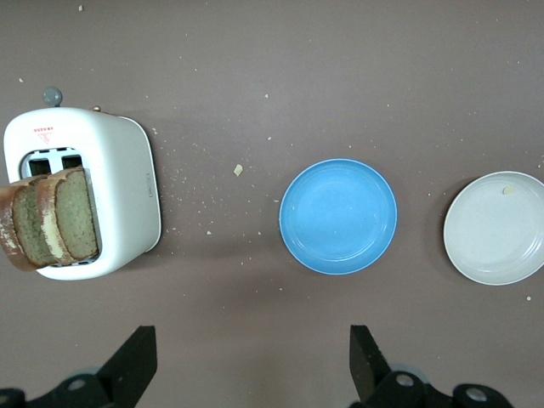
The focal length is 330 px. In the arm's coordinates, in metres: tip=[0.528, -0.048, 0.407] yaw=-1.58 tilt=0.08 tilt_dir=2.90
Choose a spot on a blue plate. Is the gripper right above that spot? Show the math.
Blue plate: at (338, 206)
Where the gripper would land: (273, 202)
Offset right in the picture ≈ 0.113 m
Offset up in the picture ≈ -0.007 m
Picture right, in the arm's axes = (cos(yaw), sin(yaw)) = (cos(-1.58), sin(-1.58)) = (-0.009, -1.000)
Picture up, in the arm's axes = (-sin(yaw), cos(yaw)) = (1.000, -0.009)
Move = offset right × picture right + offset up × picture up = 0.113 × (-0.009, -1.000) + (-0.007) × (1.000, -0.009) = (-0.008, -0.113) m
Target = tip + move = (0.528, -0.048) + (-0.008, -0.113) = (0.520, -0.161) m
Length of the move = √((-0.008)² + (-0.113)²) = 0.113 m
Lined up (within 0.02 m)? 0.113 ≥ 0.02, so no
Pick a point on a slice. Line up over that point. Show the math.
Slice: at (63, 201)
Where the gripper would land: (273, 202)
Offset right in the picture ≈ -0.228 m
Offset up in the picture ≈ 0.040 m
Picture right, in the arm's axes = (cos(yaw), sin(yaw)) = (cos(-1.58), sin(-1.58)) = (-0.009, -1.000)
Picture up, in the arm's axes = (-sin(yaw), cos(yaw)) = (1.000, -0.009)
Move = offset right × picture right + offset up × picture up = -0.228 × (-0.009, -1.000) + 0.040 × (1.000, -0.009) = (0.042, 0.228) m
Target = tip + move = (0.528, -0.048) + (0.042, 0.228) = (0.570, 0.180) m
Length of the move = √(0.042² + 0.228²) = 0.232 m
Already lined up (within 0.02 m)? 0.232 ≥ 0.02, so no
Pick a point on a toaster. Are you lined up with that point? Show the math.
Toaster: at (48, 139)
Where the gripper would land: (273, 202)
Offset right in the picture ≈ -0.272 m
Offset up in the picture ≈ 0.111 m
Picture right, in the arm's axes = (cos(yaw), sin(yaw)) = (cos(-1.58), sin(-1.58)) = (-0.009, -1.000)
Picture up, in the arm's axes = (-sin(yaw), cos(yaw)) = (1.000, -0.009)
Move = offset right × picture right + offset up × picture up = -0.272 × (-0.009, -1.000) + 0.111 × (1.000, -0.009) = (0.113, 0.271) m
Target = tip + move = (0.528, -0.048) + (0.113, 0.271) = (0.641, 0.223) m
Length of the move = √(0.113² + 0.271²) = 0.294 m
Lined up (within 0.02 m)? 0.294 ≥ 0.02, so no
